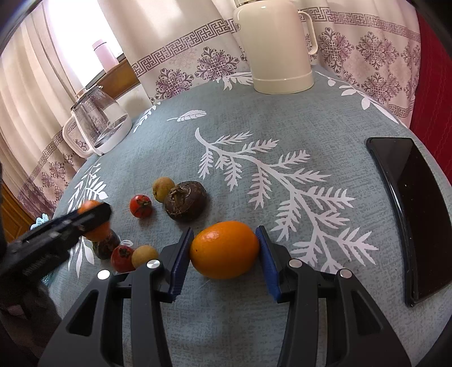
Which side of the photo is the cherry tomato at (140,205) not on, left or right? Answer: right
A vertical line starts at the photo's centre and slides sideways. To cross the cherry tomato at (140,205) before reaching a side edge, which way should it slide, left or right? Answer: left
